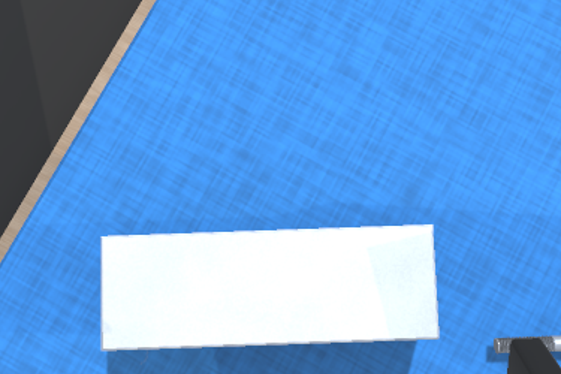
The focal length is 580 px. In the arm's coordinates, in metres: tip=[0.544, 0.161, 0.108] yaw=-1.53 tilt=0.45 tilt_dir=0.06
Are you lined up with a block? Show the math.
Block: pixel (268, 287)
Going straight down, the gripper lands at: (261, 332)
Gap right in the image ≈ 0.002 m
Gap up in the image ≈ 0.013 m
Image right, in the arm's axes = (cos(yaw), sin(yaw)) = (cos(-1.53), sin(-1.53)) = (0.041, -0.999)
Image up, in the arm's axes = (-sin(yaw), cos(yaw)) = (0.999, 0.041)
Move = gap right × image right + gap up × image up = 0.002 × (0.041, -0.999) + 0.013 × (0.999, 0.041) = (0.013, -0.001) m
New position = tip + move = (0.544, 0.161) + (0.013, -0.001) = (0.557, 0.160) m
Length of the move = √(0.013² + (-0.001)²) = 0.013 m
Lined up (within 0.02 m)? 0.013 < 0.02, so yes
